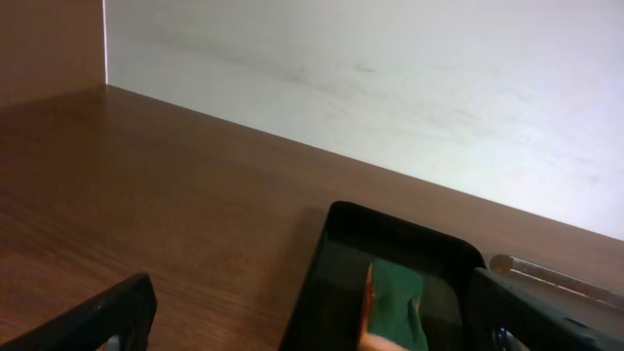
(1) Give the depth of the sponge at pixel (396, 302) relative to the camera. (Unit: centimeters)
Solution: Approximately 29.4 centimeters.
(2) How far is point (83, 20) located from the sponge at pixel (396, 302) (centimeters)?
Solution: Approximately 74.2 centimeters.
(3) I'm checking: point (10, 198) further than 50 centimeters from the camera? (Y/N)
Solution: N.
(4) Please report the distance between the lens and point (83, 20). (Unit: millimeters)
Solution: Approximately 609 millimeters.
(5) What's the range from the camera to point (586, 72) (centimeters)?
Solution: Approximately 50.7 centimeters.
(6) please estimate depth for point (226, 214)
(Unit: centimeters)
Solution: Approximately 40.0 centimeters.
